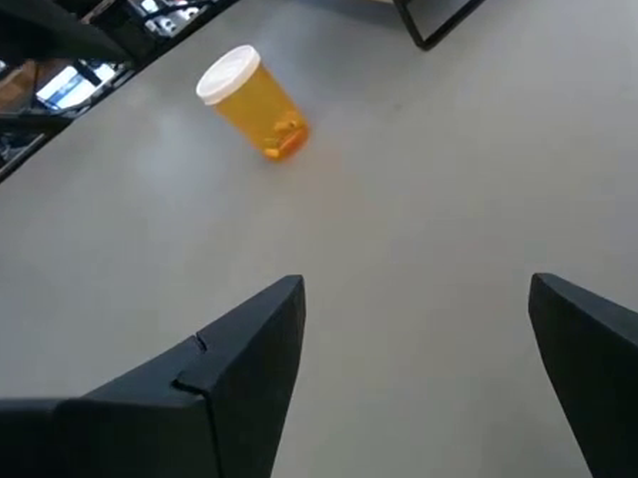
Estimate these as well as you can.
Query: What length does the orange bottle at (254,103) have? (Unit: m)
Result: 0.074 m
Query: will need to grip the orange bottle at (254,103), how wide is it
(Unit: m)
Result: 0.039 m
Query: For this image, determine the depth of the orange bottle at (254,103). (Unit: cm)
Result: 28.5 cm
